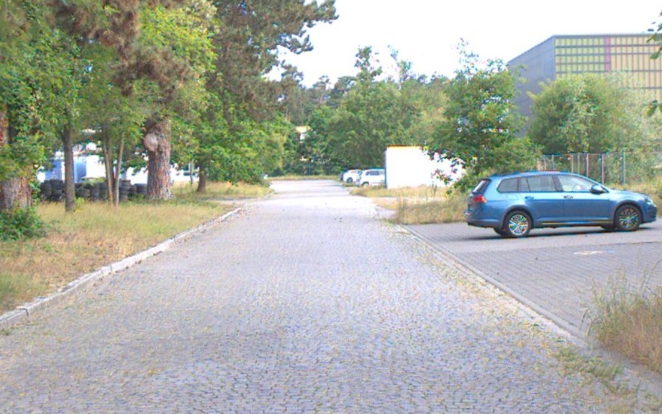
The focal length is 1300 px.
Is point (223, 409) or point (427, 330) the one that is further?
point (427, 330)

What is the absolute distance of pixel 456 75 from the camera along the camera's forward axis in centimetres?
4229

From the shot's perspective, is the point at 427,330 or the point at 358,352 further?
the point at 427,330

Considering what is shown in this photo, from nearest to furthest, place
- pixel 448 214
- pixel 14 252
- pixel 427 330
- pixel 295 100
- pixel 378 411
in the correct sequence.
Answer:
pixel 378 411, pixel 427 330, pixel 14 252, pixel 448 214, pixel 295 100

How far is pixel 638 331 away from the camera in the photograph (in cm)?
1087

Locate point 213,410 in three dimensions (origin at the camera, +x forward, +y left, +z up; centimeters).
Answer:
(854, 77, -127)

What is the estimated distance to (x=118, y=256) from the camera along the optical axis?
24.5 meters

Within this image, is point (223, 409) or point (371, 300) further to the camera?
point (371, 300)

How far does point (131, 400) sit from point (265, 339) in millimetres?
3139

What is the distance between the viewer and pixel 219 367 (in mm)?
10505

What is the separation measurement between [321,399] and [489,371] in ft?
5.94

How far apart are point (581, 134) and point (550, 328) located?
65742mm

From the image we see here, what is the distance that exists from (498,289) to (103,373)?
9.25 m

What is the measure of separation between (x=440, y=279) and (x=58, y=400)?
10774 mm

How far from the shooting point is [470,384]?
31.3ft

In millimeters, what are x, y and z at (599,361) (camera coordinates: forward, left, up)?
(11132, -2294, -1262)

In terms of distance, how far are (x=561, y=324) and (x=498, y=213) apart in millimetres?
16308

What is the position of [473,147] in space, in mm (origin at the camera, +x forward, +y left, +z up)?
(41326, -4544, 1816)

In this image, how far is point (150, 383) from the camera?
31.9 feet

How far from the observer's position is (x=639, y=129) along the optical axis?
76.9m

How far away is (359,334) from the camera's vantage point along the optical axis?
12.6m

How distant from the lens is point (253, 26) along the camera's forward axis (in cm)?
4638

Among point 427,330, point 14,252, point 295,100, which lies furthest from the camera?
point 295,100
